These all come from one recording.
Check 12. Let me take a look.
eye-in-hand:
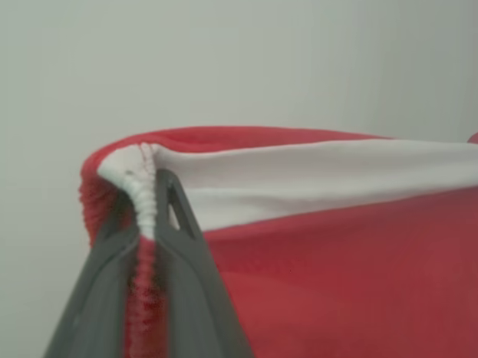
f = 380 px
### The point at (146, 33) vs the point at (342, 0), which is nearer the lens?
the point at (146, 33)

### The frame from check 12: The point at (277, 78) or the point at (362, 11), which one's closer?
the point at (277, 78)

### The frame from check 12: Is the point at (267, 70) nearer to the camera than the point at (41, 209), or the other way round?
the point at (41, 209)

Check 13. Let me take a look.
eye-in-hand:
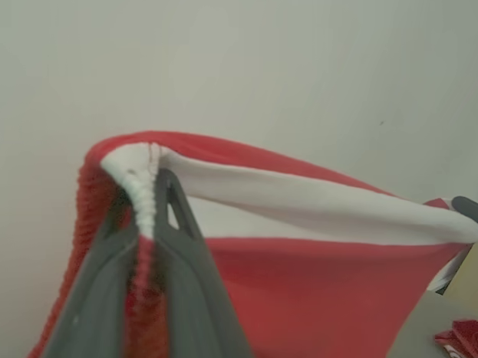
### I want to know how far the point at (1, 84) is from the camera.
0.217 m

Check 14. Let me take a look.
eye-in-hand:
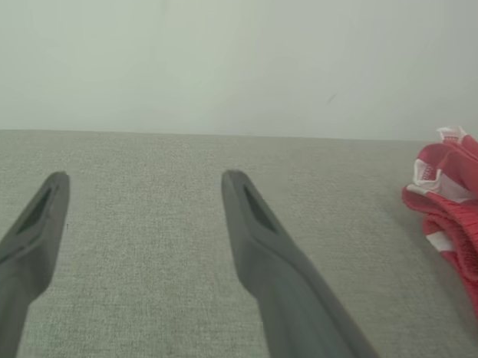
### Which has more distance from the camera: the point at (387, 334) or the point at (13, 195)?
the point at (13, 195)

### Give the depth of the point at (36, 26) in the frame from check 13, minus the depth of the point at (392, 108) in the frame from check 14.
-0.458 m

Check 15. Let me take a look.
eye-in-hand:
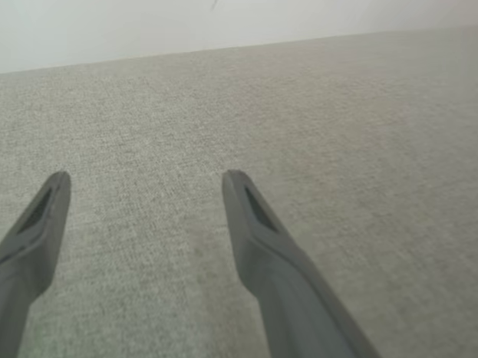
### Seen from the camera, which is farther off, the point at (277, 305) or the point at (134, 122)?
the point at (134, 122)

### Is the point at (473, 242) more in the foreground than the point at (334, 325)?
no

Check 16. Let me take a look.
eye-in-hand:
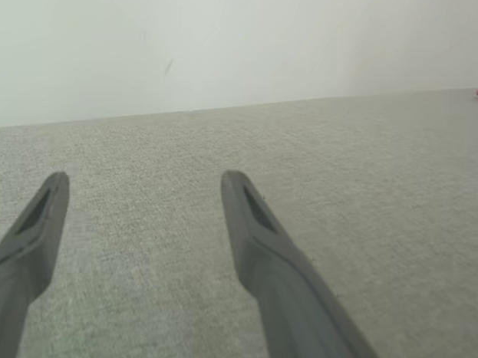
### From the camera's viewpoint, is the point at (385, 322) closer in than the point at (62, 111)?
yes

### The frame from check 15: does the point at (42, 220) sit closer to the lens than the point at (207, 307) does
yes

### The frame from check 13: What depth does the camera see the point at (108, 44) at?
0.260 m

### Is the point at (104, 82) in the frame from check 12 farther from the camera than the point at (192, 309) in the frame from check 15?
yes

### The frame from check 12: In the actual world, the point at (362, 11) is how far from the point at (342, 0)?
0.046 m

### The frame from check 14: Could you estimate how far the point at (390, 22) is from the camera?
0.603 m

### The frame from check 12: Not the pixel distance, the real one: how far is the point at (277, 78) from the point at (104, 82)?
0.231 m

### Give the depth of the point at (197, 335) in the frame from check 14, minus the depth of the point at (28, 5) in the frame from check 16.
-0.133 m

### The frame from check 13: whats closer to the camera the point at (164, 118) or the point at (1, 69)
the point at (1, 69)

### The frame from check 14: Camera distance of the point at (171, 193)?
0.321 m

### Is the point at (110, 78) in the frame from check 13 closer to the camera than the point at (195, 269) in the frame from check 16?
no

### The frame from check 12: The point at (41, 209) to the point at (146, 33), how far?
0.201 m

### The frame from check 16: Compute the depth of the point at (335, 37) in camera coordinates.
0.582 m

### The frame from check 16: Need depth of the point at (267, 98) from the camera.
0.571 m

